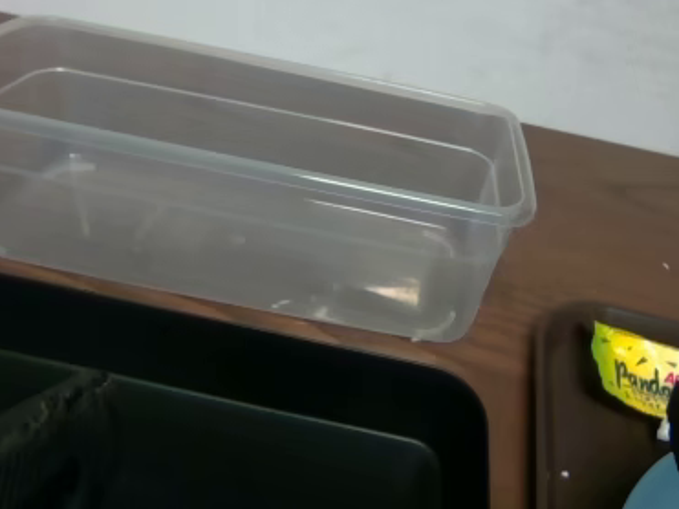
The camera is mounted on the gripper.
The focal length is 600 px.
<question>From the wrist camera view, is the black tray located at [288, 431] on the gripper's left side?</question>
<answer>yes</answer>
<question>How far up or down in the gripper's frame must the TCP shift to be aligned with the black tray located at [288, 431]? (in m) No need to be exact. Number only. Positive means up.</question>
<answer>-0.14</answer>
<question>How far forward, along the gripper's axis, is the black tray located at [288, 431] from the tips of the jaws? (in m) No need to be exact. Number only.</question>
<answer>0.12</answer>
